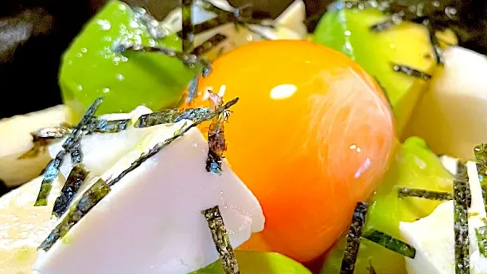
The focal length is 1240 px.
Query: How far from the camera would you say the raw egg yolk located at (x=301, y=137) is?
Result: 9.1 inches
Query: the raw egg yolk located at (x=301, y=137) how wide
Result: 1.6 inches
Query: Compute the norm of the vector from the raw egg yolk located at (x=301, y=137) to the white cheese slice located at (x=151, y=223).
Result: 1.5 inches
